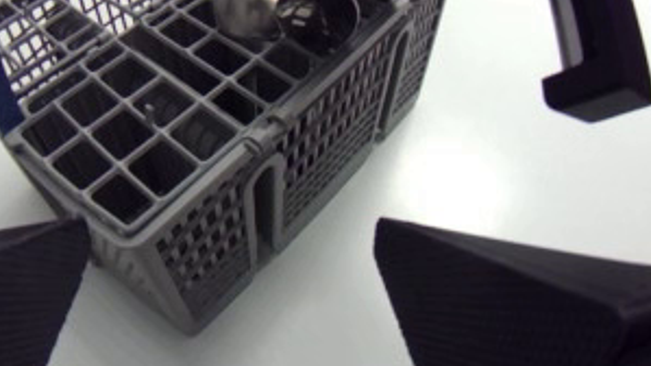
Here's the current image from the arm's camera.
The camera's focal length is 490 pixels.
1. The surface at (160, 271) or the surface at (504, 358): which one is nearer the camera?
The surface at (504, 358) sits closer.
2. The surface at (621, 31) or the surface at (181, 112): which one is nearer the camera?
The surface at (621, 31) sits closer.
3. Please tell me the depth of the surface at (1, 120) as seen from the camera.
Its depth is about 0.134 m.
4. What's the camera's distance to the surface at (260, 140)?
It's about 0.151 m away.
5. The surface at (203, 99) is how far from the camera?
Roughly 0.155 m from the viewpoint.
